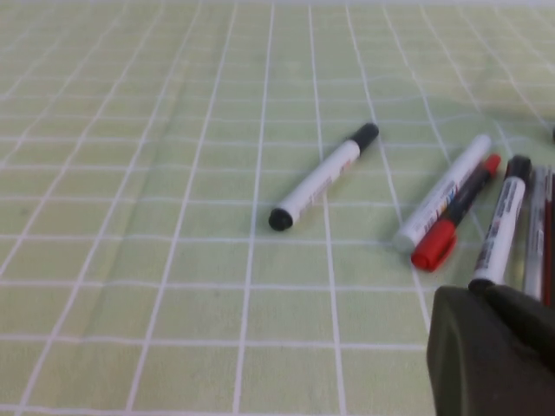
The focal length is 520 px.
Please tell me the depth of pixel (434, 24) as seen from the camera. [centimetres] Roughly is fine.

Approximately 64 centimetres.

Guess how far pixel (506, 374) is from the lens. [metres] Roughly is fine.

0.08 metres from the camera.

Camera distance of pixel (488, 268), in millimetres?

Pixel (488, 268) sits about 289 millimetres away.

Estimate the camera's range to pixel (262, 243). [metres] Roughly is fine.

That's 0.33 metres.

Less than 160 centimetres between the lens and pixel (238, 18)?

Yes

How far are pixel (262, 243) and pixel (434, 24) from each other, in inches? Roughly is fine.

It's about 18 inches.

